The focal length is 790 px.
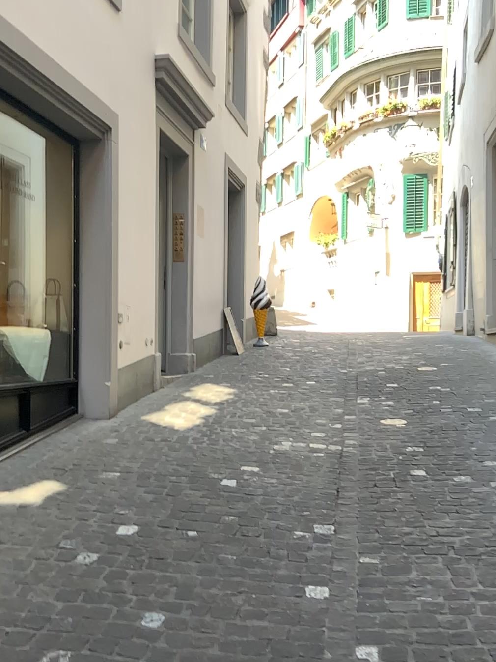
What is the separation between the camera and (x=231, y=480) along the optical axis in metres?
4.25

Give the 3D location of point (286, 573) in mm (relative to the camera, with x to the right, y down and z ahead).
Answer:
(149, 951, 3076)

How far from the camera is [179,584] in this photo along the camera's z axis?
2952mm

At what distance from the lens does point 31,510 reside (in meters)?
3.70

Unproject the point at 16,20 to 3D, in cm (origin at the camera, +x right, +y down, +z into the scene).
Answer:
(-129, -173, 439)

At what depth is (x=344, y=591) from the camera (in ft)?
9.56

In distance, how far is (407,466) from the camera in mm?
4507

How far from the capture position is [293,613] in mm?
2747

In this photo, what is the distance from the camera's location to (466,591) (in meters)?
2.87

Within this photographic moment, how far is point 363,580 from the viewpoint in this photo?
300 centimetres

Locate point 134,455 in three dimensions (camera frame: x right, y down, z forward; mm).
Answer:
(-687, 757, 4747)

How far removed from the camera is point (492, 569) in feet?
10.00
